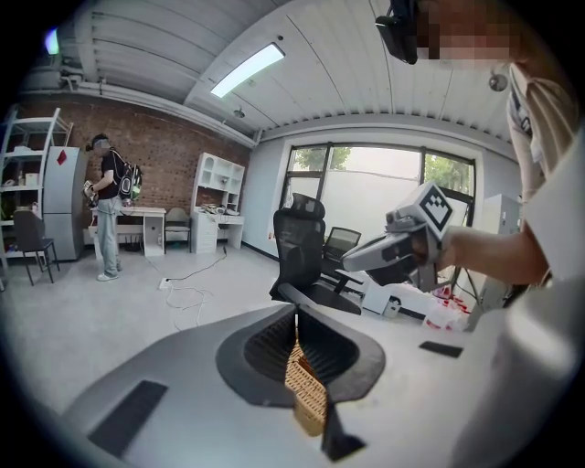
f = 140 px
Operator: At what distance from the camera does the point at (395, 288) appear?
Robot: 1.69 m
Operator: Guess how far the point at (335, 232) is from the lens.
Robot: 2.22 m
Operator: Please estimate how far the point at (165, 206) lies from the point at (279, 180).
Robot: 2.45 m
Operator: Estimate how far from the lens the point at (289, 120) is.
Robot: 2.40 m
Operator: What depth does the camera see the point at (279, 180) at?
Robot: 2.97 m
